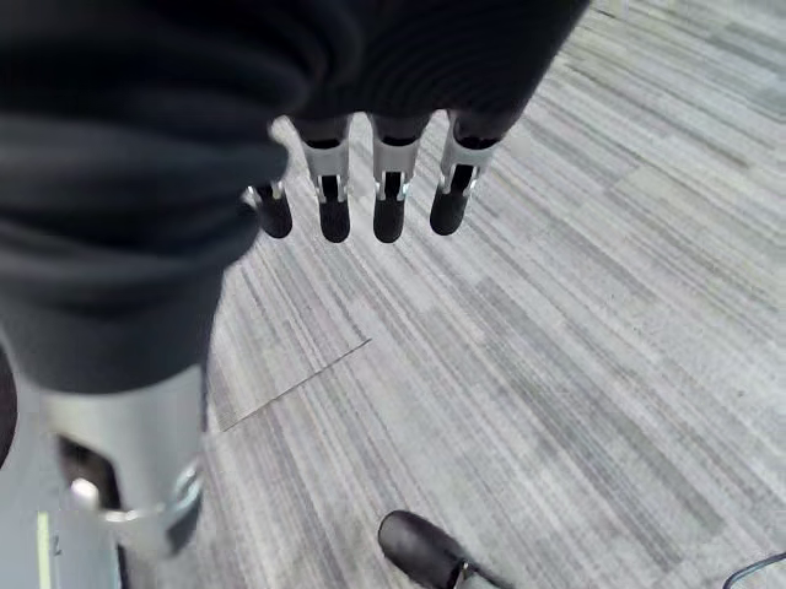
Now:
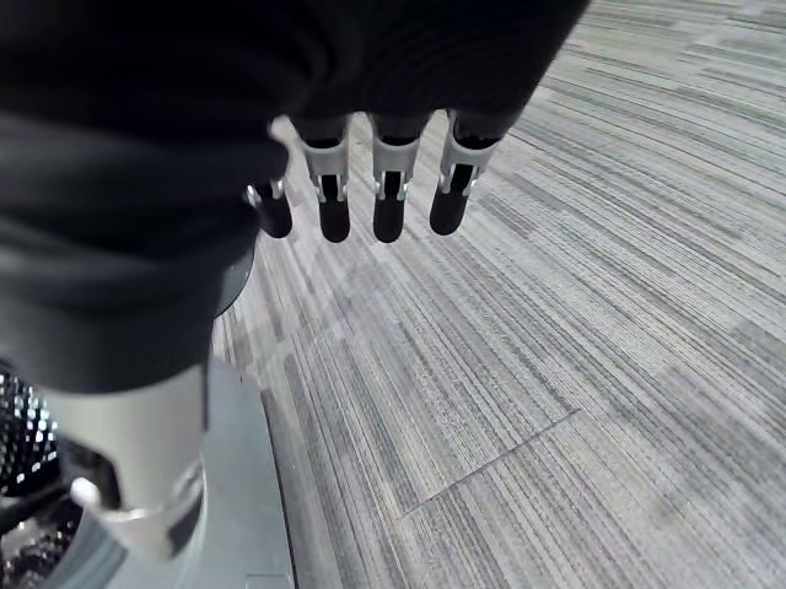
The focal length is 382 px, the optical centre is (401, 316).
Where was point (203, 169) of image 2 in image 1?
hidden
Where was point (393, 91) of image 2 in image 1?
on the gripper
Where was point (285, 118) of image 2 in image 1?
on the gripper
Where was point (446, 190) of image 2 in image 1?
on the gripper
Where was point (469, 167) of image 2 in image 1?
on the gripper
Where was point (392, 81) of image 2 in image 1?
on the gripper
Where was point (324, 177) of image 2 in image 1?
on the gripper
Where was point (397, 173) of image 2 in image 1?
on the gripper
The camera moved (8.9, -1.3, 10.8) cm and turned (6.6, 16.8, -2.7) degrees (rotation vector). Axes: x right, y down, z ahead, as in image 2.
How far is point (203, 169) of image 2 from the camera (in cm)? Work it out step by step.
Match in image 1: hidden, so can't triangulate
Depth ~ 70.7 cm
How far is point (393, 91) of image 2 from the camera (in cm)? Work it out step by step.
Match in image 1: it moves with the camera, so can't triangulate
Depth ~ 7.2 cm
